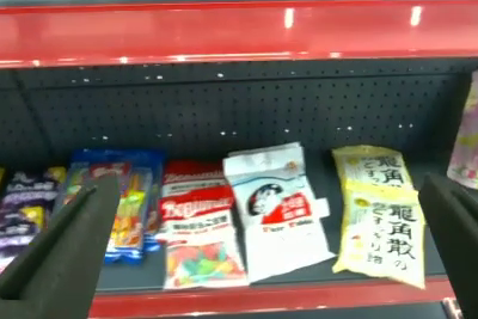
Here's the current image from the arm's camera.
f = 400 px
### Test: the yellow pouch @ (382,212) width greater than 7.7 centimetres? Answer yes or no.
yes

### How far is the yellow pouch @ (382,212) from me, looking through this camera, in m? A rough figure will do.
Maybe 0.66 metres.

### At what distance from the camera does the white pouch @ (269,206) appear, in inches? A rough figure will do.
The depth is 25 inches.

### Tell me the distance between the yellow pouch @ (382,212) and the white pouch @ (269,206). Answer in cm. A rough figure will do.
Roughly 19 centimetres in a straight line.

